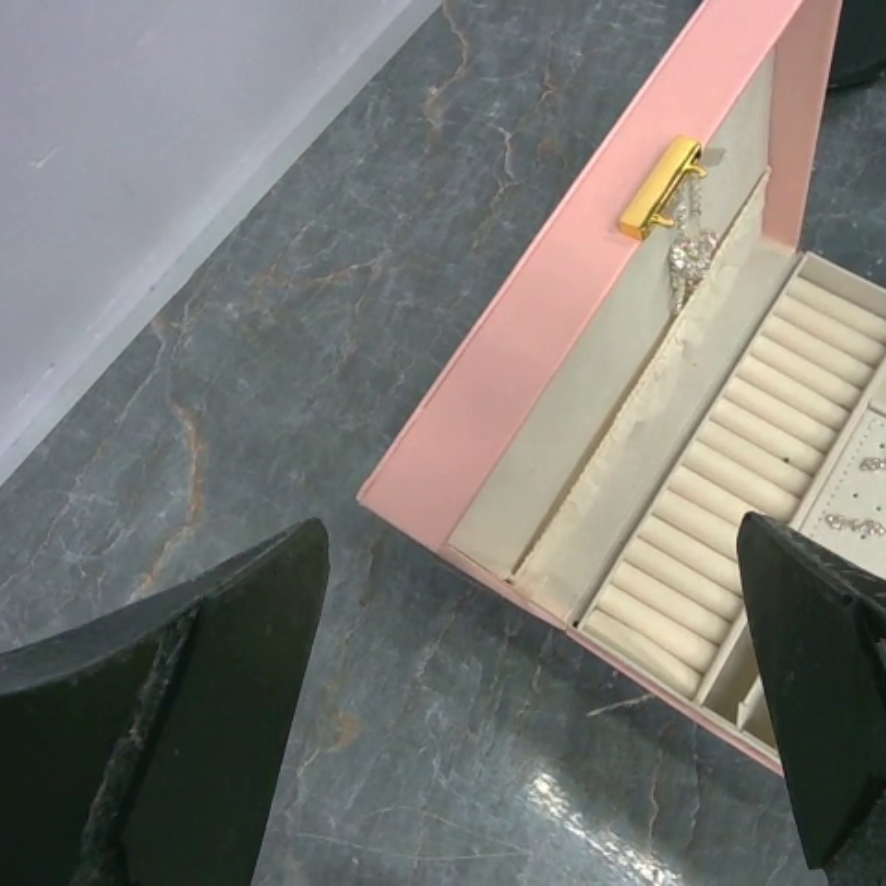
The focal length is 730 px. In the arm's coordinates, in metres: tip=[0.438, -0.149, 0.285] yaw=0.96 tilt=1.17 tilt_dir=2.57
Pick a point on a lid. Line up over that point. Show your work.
Lid: at (735, 45)
Spot straight below the gripper: (577, 605)
Offset right in the picture ≈ 0.057 m
Offset up in the picture ≈ 0.147 m
Picture right, in the arm's axes = (cos(yaw), sin(yaw)) = (cos(0.96), sin(0.96)) = (0.574, 0.819)
Picture up, in the arm's axes = (-sin(yaw), cos(yaw)) = (-0.819, 0.574)
Move = offset right × picture right + offset up × picture up = 0.057 × (0.574, 0.819) + 0.147 × (-0.819, 0.574) = (-0.088, 0.131) m
Goal = tip + move = (0.438, -0.149) + (-0.088, 0.131) = (0.350, -0.018) m
Distance to move = √((-0.088)² + 0.131²) = 0.158 m
Lined up before the move (within 0.02 m)? 0.158 ≥ 0.02, so no
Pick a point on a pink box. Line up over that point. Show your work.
Pink box: at (584, 460)
Spot straight below the gripper: (577, 605)
Offset right in the picture ≈ 0.006 m
Offset up in the picture ≈ 0.056 m
Picture right, in the arm's axes = (cos(yaw), sin(yaw)) = (cos(0.96), sin(0.96)) = (0.574, 0.819)
Picture up, in the arm's axes = (-sin(yaw), cos(yaw)) = (-0.819, 0.574)
Move = offset right × picture right + offset up × picture up = 0.006 × (0.574, 0.819) + 0.056 × (-0.819, 0.574) = (-0.042, 0.037) m
Goal = tip + move = (0.438, -0.149) + (-0.042, 0.037) = (0.396, -0.112) m
Distance to move = √((-0.042)² + 0.037²) = 0.056 m
Lined up before the move (within 0.02 m)? 0.056 ≥ 0.02, so no
